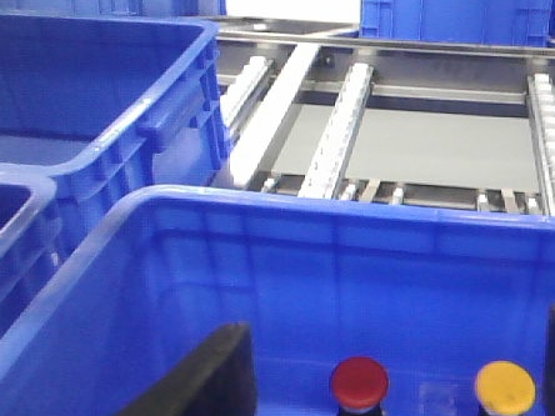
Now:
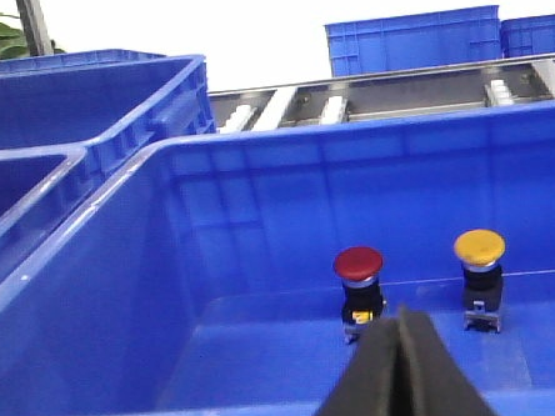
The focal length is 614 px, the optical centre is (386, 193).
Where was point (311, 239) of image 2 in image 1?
[310, 315]
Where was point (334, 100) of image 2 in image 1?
[359, 68]
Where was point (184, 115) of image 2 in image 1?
[184, 113]
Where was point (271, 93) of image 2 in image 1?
[291, 47]
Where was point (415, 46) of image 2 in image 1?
[456, 3]
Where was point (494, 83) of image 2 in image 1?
[538, 77]
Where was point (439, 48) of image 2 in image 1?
[482, 8]
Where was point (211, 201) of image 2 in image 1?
[199, 261]
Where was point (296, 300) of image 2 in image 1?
[283, 373]
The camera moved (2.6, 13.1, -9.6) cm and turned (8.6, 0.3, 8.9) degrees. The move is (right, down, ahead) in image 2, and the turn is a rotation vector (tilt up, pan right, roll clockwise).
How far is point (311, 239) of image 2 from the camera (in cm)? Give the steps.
In image 1: (310, 315)
Lens distortion: small
Without the rotation = (310, 315) rotated by (-8.6, -0.3, -8.9) degrees = (331, 425)
Parallax in y = 425 − 239 = 186 px
Pixels from centre = 425 − 193 = 232 px
Depth = (focal length × move down − pixels from centre × move ahead) / parallax = (614 × 13.1 − 232 × (-9.6)) / 186 = (8043.4 − (-2227.2)) / 186 = 10270.6 / 186 = 55.2 cm
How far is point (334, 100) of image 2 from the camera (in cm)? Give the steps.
In image 1: (359, 68)
Lens distortion: small
Without the rotation = (359, 68) rotated by (-8.6, -0.3, -8.9) degrees = (345, 167)
Parallax in y = 167 − 100 = 67 px
Pixels from centre = 167 − 193 = -26 px
Depth = (focal length × move down − pixels from centre × move ahead) / parallax = (614 × 13.1 − (-26) × (-9.6)) / 67 = (8043.4 − 249.6) / 67 = 7793.8 / 67 = 116.3 cm
